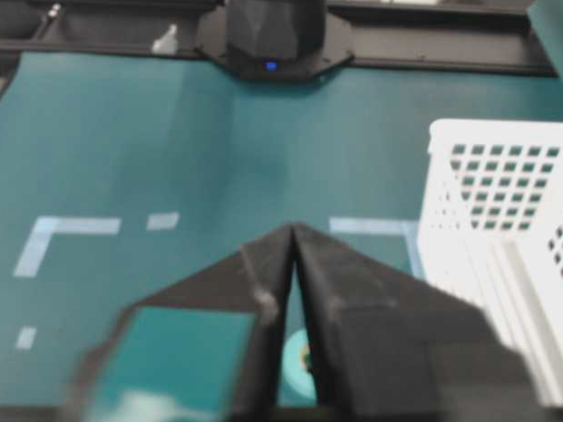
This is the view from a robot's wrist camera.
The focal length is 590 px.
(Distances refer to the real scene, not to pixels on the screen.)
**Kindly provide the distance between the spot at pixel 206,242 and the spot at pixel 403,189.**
208 millimetres.

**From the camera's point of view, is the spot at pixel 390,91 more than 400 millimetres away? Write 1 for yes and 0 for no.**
1

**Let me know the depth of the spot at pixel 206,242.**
522 millimetres.

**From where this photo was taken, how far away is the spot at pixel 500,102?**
725 millimetres.

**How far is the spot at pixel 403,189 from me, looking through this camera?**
591 millimetres.

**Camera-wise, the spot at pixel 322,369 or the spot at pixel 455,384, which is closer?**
The spot at pixel 455,384.

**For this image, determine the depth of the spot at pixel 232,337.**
82 millimetres.

